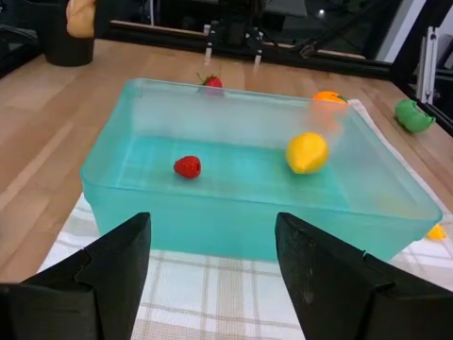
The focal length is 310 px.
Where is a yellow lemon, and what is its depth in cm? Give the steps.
Position in the image: (307, 154)
Opposite edges: (285, 153), (327, 153)
Span in the image = 327 - 285 = 42 px
True span ≈ 4.4 cm
Distance from the camera = focal length × true span / span in the image = 310 × 4.4 / 42 = 32.5 cm
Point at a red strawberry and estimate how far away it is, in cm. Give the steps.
Position in the image: (187, 165)
Opposite edges: (174, 167), (200, 167)
Span in the image = 200 - 174 = 26 px
True span ≈ 2.7 cm
Distance from the camera = focal length × true span / span in the image = 310 × 2.7 / 26 = 32.2 cm
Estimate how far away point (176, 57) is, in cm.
64.0
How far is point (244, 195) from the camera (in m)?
0.308
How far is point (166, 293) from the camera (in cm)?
21.7
